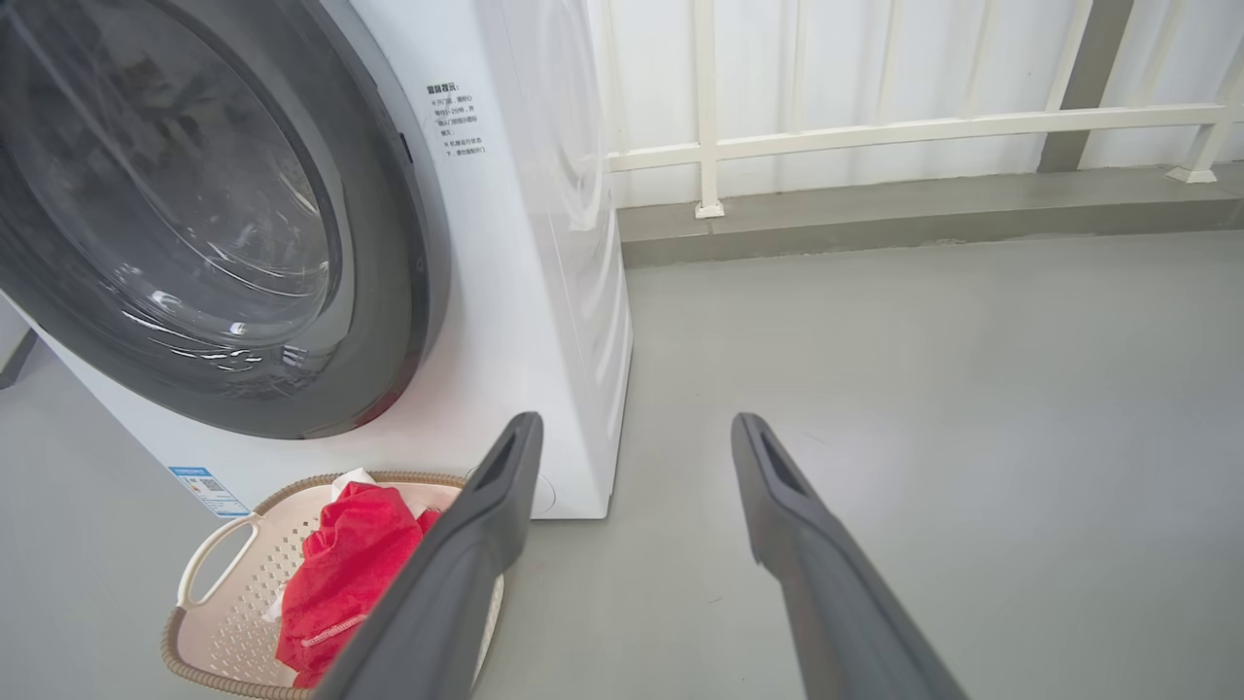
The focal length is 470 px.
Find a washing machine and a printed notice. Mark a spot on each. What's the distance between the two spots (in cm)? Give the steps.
Washing machine: at (313, 254), depth ≈ 45.5 cm
Printed notice: at (196, 477), depth ≈ 66.4 cm
Offset in the image plane ≈ 40.6 cm
Depth offset = 66.4 − 45.5 = 20.9 cm
Distance = √(offset in the image plane² + depth offset²) = √(40.6² + 20.9²) = 45.7 cm
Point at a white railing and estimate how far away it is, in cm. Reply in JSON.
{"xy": [663, 157], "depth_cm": 125.9}
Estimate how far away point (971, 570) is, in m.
0.54
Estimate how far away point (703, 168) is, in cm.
125.1
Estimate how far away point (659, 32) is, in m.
1.17
